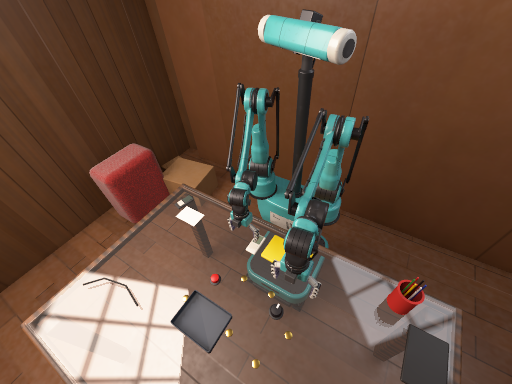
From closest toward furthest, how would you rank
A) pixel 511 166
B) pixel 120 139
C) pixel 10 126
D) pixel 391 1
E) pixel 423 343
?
pixel 423 343 → pixel 391 1 → pixel 511 166 → pixel 10 126 → pixel 120 139

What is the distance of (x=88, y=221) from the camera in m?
2.327

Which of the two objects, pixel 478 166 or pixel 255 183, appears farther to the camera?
pixel 478 166

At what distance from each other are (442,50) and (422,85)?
178mm

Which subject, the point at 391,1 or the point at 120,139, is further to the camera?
the point at 120,139

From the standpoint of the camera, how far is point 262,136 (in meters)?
1.055

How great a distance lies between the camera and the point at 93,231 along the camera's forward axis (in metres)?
2.285

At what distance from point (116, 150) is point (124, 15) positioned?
1.158 metres

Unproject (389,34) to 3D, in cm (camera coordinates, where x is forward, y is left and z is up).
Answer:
(126.7, -71.7, 84.6)

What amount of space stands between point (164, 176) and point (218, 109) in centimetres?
85.5

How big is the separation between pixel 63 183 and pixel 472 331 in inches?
127.96

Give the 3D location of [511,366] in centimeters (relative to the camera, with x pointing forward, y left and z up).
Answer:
(140.2, -151.9, -103.7)

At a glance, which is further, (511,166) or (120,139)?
(120,139)

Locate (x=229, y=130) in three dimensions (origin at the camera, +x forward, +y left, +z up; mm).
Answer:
(2412, 271, 629)

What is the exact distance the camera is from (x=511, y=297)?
1664mm

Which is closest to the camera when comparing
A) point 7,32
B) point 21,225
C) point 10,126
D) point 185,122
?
point 7,32

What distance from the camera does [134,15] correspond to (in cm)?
204.4

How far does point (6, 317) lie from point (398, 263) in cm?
303.3

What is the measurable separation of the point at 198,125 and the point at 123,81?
0.788m

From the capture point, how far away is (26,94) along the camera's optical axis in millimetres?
1634

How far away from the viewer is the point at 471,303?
165.2cm

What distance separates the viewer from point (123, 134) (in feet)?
7.633

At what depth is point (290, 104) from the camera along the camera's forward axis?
1851mm
